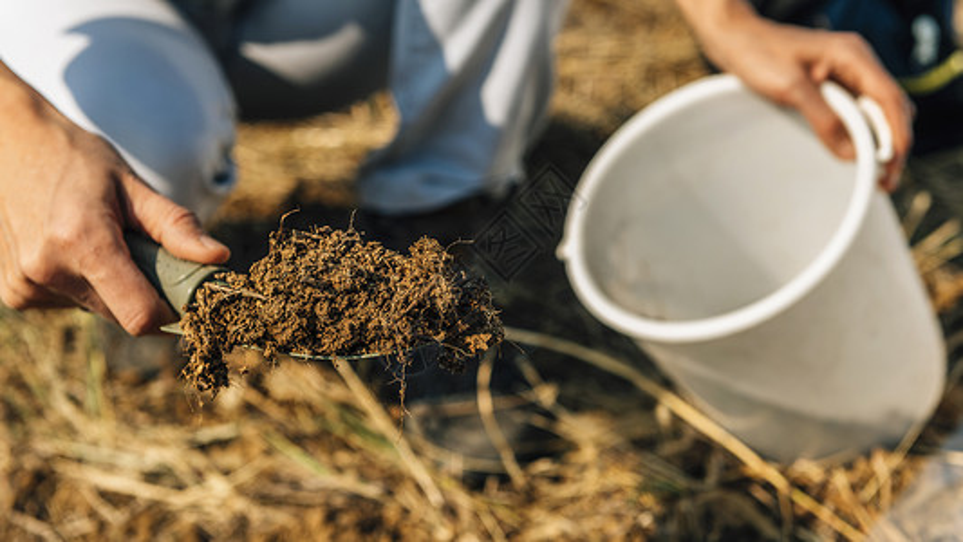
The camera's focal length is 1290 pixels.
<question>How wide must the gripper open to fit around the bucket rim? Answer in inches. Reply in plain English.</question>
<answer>I'd put it at 9.2 inches.</answer>
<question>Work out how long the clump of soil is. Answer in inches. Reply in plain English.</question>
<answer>6.8 inches, roughly.</answer>
